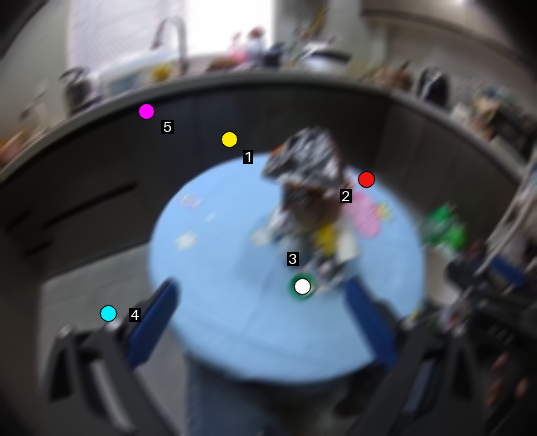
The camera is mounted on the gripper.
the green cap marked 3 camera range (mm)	292
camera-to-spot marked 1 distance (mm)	886
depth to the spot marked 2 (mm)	511
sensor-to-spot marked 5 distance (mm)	627
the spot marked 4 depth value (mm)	741
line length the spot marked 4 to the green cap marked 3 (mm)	1001
